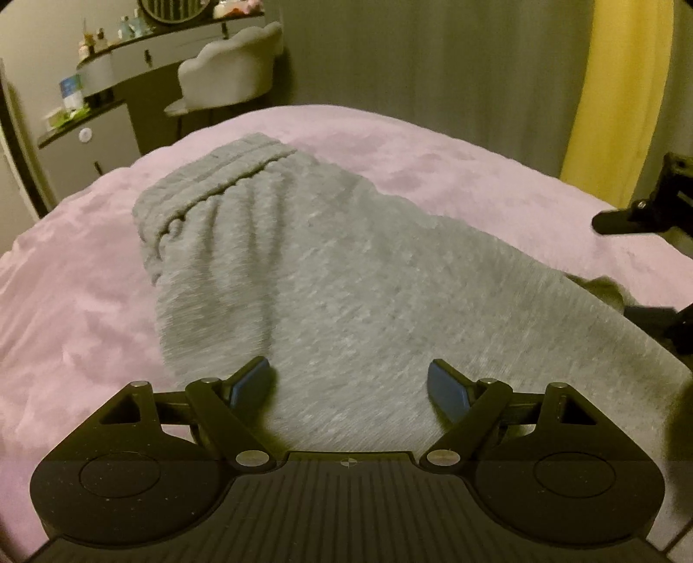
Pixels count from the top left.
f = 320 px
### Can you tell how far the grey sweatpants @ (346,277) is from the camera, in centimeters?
Somewhere near 20.2 centimeters.

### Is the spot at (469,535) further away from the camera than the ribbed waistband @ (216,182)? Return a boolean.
false

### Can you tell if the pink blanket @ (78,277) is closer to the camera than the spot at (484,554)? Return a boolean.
false

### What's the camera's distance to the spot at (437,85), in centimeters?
Roughly 96.6 centimeters from the viewpoint.

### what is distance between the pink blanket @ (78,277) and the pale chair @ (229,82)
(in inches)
49.7 inches or so.

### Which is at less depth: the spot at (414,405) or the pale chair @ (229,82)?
The nearer one is the spot at (414,405).

